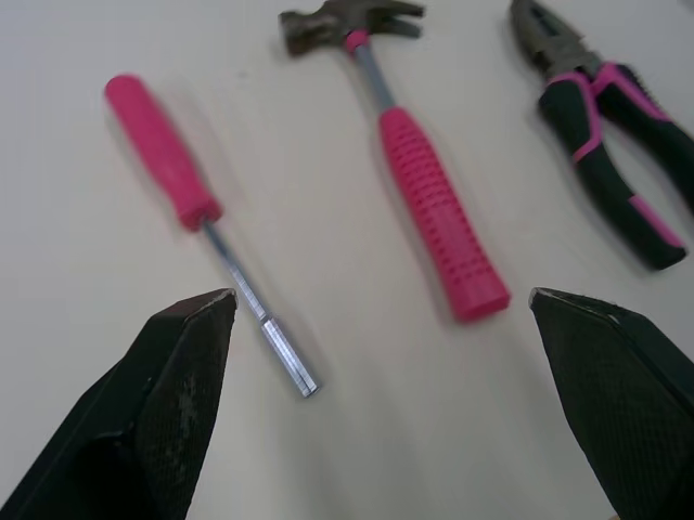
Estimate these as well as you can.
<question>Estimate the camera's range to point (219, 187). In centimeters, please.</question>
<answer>roughly 20.1 centimeters</answer>
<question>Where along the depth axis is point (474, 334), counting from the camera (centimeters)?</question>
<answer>roughly 17.4 centimeters</answer>
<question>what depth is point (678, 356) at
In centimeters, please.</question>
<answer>roughly 6.5 centimeters</answer>
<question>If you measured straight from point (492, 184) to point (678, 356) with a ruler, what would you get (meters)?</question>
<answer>roughly 0.146 meters</answer>
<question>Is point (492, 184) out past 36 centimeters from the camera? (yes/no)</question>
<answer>no</answer>
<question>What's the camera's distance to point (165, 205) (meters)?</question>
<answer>roughly 0.198 meters</answer>
